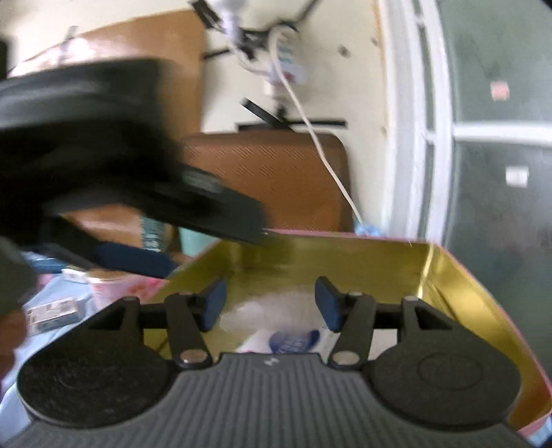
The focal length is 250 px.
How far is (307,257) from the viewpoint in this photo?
0.356m

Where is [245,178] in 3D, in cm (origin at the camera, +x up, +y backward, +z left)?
(8.1, -48.7, 4.4)

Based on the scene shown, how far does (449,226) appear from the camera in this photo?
0.349 metres

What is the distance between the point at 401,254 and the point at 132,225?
0.527 m

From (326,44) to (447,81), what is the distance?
280 mm

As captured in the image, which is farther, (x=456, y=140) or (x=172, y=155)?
(x=456, y=140)

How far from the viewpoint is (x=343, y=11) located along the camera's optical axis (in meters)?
0.432

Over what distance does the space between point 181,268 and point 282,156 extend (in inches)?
12.39

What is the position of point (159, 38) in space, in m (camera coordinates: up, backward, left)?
(0.392, -0.411, 0.234)

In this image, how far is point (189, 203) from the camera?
71 mm

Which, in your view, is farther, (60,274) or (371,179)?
(371,179)

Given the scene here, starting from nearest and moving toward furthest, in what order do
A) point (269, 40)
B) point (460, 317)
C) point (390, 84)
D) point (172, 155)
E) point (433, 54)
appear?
point (172, 155) → point (460, 317) → point (433, 54) → point (269, 40) → point (390, 84)

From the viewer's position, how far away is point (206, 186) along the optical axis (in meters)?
0.071

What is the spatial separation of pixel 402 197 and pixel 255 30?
48.4 cm

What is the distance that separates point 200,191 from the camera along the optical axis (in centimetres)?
6.9

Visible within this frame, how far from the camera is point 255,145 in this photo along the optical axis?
476mm

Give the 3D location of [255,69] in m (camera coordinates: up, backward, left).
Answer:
(0.269, -0.402, 0.023)

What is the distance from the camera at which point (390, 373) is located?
1.82 inches

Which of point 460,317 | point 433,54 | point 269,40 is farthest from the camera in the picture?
point 269,40

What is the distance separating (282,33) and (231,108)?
18.5 centimetres

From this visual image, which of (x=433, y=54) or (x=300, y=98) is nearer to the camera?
(x=433, y=54)

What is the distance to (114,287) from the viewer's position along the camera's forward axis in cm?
24.0

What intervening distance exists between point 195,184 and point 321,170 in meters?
0.449
